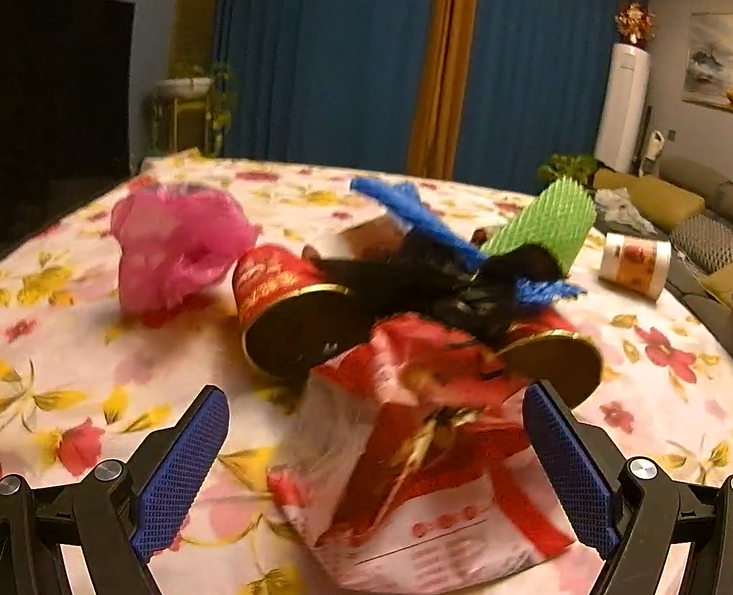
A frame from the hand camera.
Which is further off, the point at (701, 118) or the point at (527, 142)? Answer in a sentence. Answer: I'd go with the point at (527, 142).
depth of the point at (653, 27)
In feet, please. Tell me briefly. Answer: 7.0 feet from the camera.
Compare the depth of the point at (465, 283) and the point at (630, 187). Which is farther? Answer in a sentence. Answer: I think the point at (630, 187).
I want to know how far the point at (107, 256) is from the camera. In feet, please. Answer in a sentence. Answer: The camera is 1.1 feet from the point at (107, 256).
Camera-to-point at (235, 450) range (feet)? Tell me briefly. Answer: Depth: 0.6 feet.
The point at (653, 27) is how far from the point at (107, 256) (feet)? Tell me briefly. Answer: roughly 13.0 feet
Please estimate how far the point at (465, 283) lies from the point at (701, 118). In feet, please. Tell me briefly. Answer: Close to 10.7 feet.
